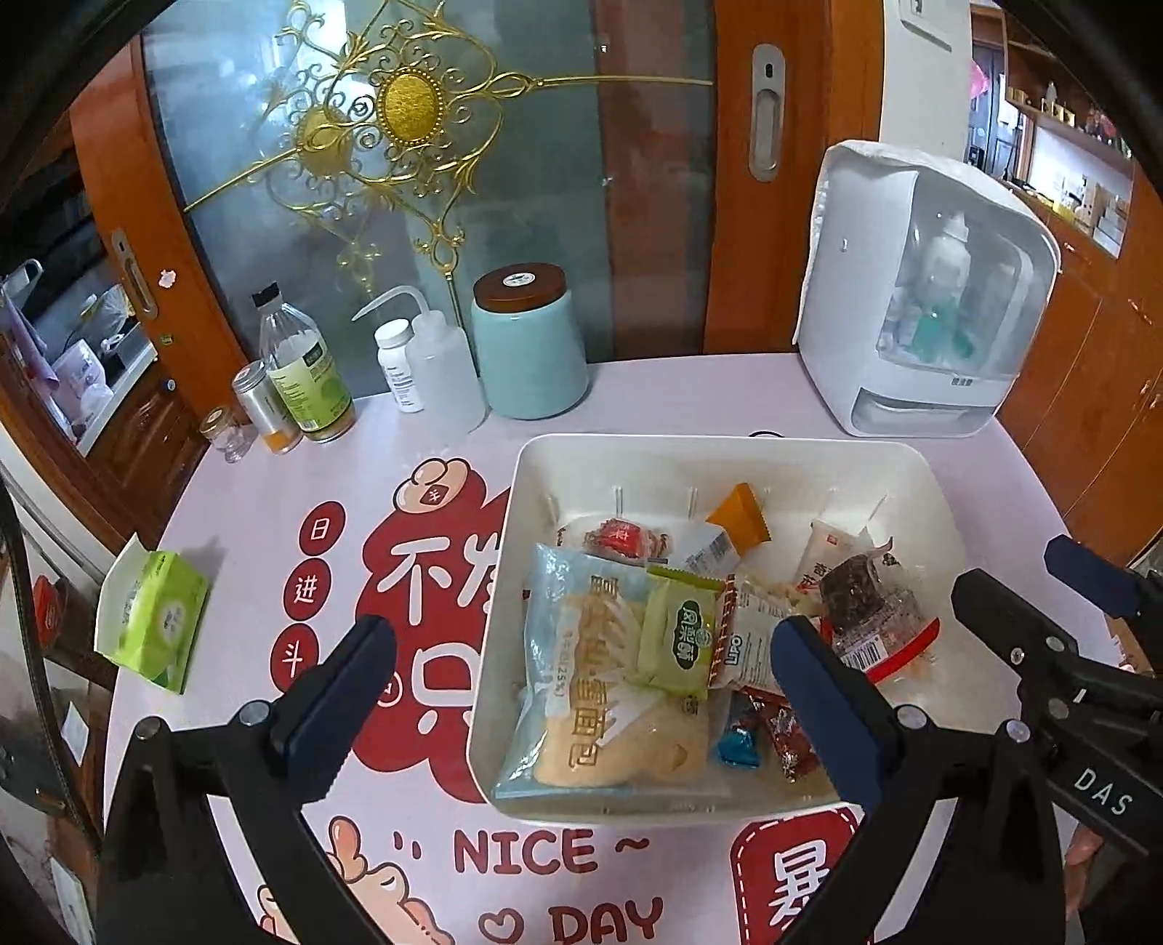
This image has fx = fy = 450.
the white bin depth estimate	0.331 meters
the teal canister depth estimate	0.385 meters
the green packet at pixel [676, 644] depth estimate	0.216 meters
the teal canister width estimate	0.097 meters
